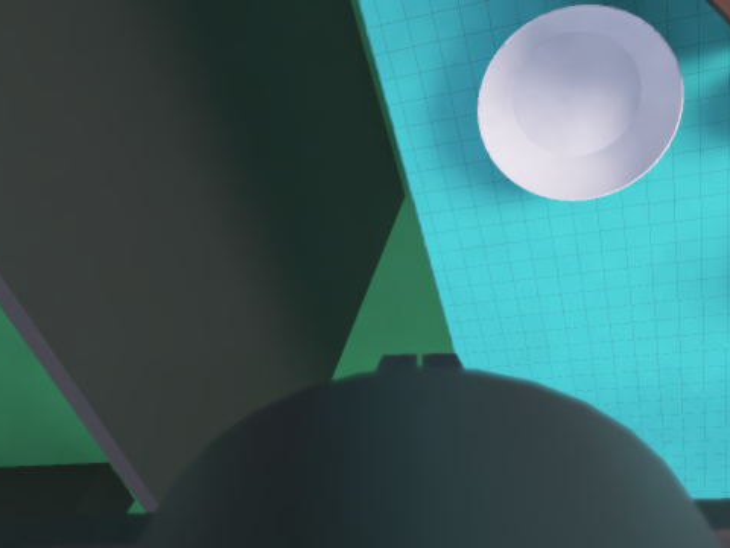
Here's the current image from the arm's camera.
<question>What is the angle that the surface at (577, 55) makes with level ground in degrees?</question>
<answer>Roughly 0 degrees.</answer>
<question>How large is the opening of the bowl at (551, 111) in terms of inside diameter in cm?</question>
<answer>Roughly 12.8 cm.</answer>
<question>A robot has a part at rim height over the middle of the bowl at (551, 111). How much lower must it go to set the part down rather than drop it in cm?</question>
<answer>Roughly 2.9 cm.</answer>
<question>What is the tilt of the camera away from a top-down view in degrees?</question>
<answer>Roughly 36 degrees.</answer>
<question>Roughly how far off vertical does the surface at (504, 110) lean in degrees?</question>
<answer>Roughly 39 degrees.</answer>
